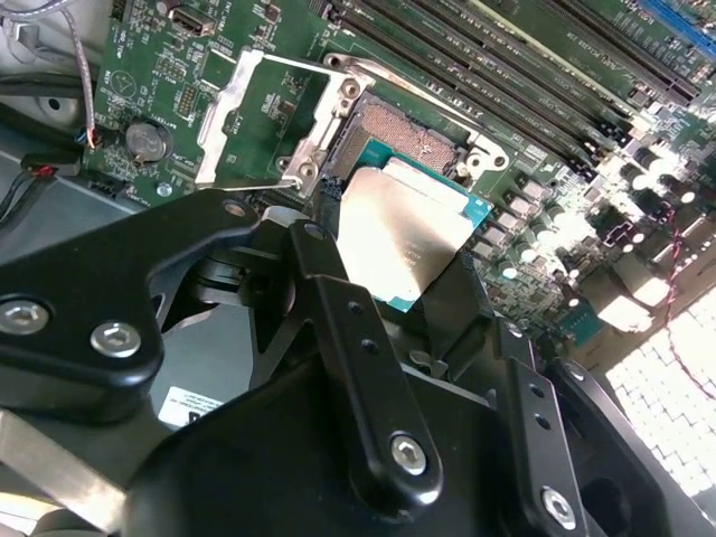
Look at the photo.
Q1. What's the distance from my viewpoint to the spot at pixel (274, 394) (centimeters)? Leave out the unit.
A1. 7.0

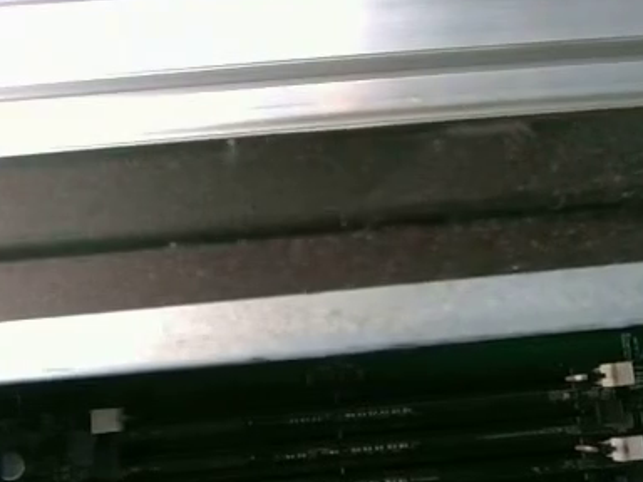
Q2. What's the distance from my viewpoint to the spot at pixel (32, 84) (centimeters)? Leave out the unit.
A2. 24.4

